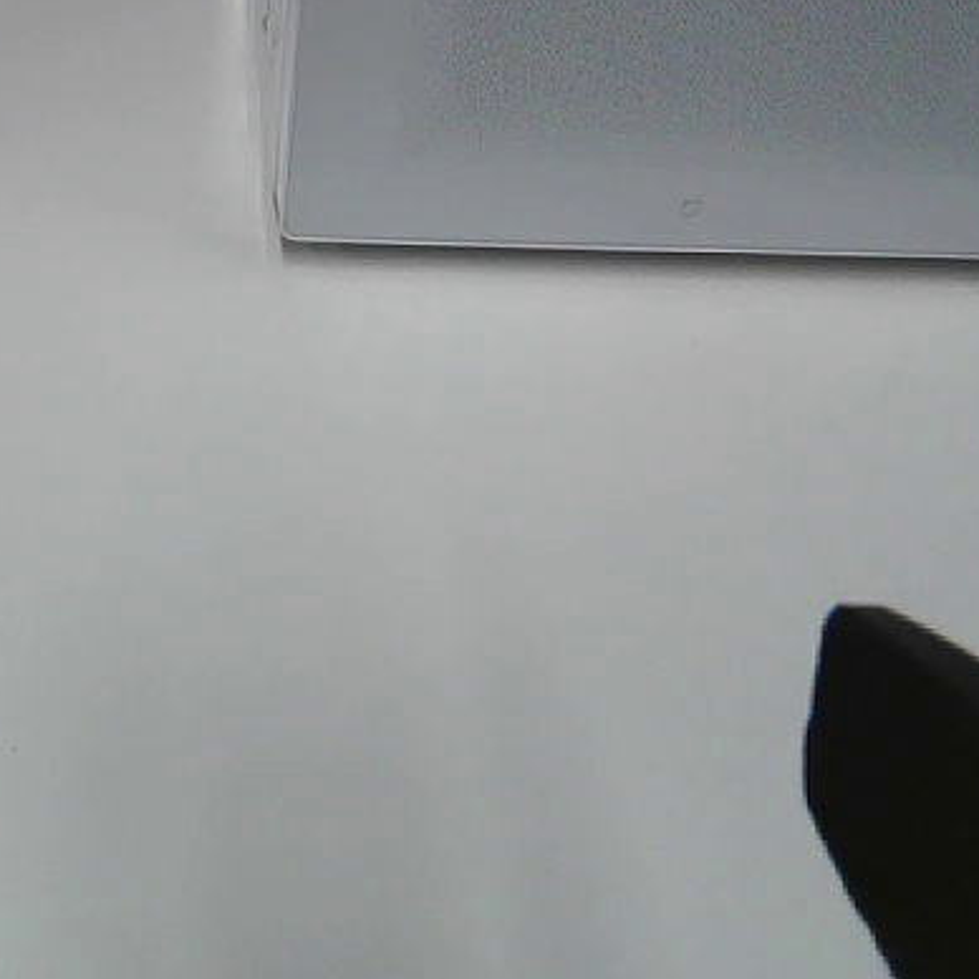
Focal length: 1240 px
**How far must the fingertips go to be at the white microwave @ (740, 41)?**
411 millimeters

